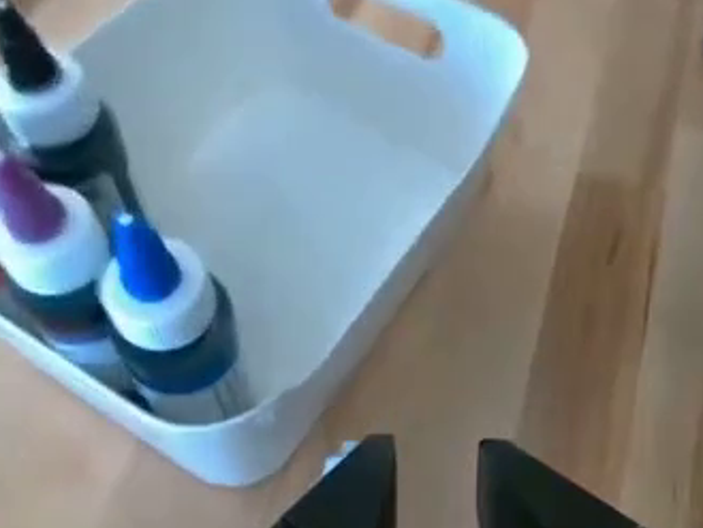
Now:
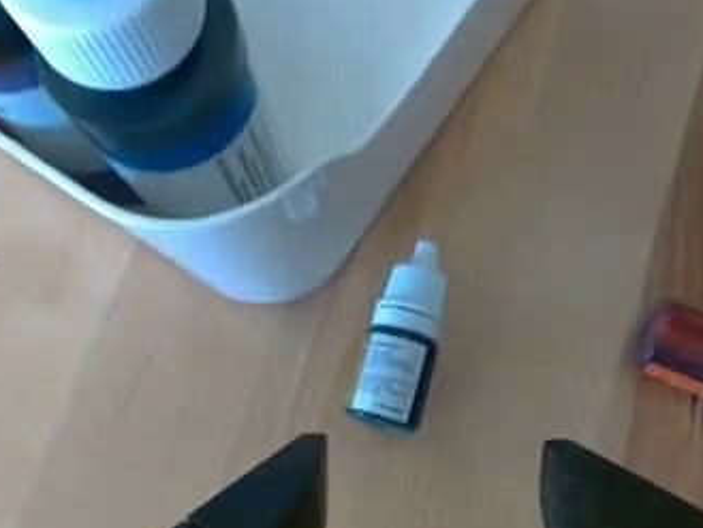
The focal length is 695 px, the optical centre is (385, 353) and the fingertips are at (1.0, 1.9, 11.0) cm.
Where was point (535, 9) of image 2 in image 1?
[424, 285]
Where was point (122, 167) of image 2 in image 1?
[149, 390]
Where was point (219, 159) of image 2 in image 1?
[213, 387]
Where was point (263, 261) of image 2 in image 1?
[235, 457]
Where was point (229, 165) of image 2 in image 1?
[220, 392]
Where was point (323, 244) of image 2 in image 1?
[276, 446]
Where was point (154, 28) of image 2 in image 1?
[188, 320]
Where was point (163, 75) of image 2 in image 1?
[188, 343]
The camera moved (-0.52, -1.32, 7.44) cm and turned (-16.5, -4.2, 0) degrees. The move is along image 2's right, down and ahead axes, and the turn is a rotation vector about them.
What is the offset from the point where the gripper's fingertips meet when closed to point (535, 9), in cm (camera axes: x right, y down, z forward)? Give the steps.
In image 1: (424, 285)
Lens distortion: small
Without the rotation = (424, 285) rotated by (16.5, 4.2, 0) degrees = (481, 70)
Parallax in y = 70 - 9 = 61 px
Pixels from centre = 70 - 353 = -283 px
Depth = (focal length * move down - pixels from centre * move ahead) / parallax = (695 * (-1.32) - (-283) * 7.44) / 61 = (-917.4 - (-2105.52)) / 61 = 1188.12 / 61 = 19.5 cm
Right of the camera = (x - centre x) * depth / focal length = (535 - 385) * 19.5 / 695 = 4.2 cm
Down from the camera = (y - centre y) * depth / focal length = (9 - 353) * 19.5 / 695 = -9.7 cm
Offset = (right, down, depth) - fingertips = (4.2, -9.7, 19.5) - (1.0, 1.9, 11.0) = (3.2, -11.6, 8.5) cm
If I closed now, would that point be between the fingertips? no
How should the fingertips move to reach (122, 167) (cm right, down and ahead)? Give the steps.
In image 1: (149, 390)
Lens distortion: small
Without the rotation = (149, 390) rotated by (16.5, 4.2, 0) degrees = (199, 188)
Parallax in x = 199 - 122 = 77 px
Pixels from centre = 199 - 385 = -186 px
Depth = (focal length * move right - pixels from centre * move ahead) / parallax = (695 * (-0.52) - (-186) * 7.44) / 77 = (-361.4 - (-1383.84)) / 77 = 1022.44 / 77 = 13.3 cm
Right of the camera = (x - centre x) * depth / focal length = (122 - 385) * 13.3 / 695 = -5.0 cm
Down from the camera = (y - centre y) * depth / focal length = (167 - 353) * 13.3 / 695 = -3.6 cm
Offset = (right, down, depth) - fingertips = (-5.0, -3.6, 13.3) - (1.0, 1.9, 11.0) = (-6.0, -5.5, 2.3) cm
If I closed now, would that point be between the fingertips? no
